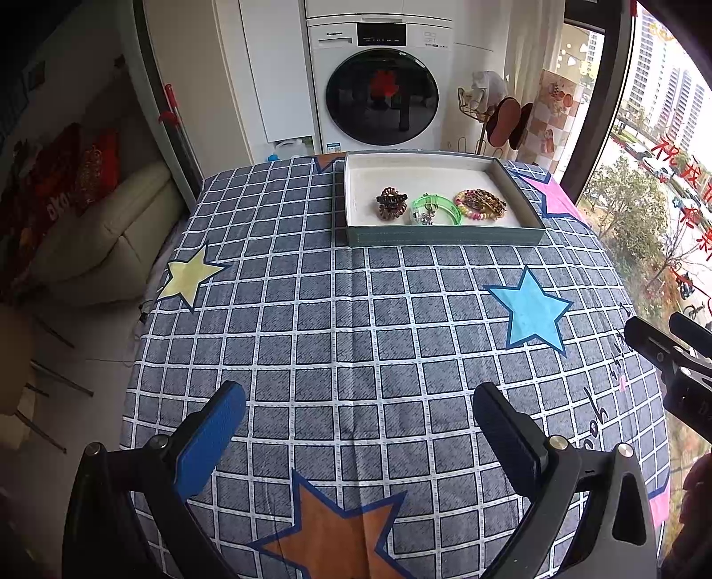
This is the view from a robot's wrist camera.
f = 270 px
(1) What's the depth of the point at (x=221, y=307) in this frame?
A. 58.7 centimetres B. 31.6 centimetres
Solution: B
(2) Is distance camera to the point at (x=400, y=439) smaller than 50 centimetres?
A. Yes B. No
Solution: A
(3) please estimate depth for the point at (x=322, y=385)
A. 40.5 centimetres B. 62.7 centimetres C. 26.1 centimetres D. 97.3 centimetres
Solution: C
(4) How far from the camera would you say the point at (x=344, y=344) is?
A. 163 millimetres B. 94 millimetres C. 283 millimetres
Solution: C
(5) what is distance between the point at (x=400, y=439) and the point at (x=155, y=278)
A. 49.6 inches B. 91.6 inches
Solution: A
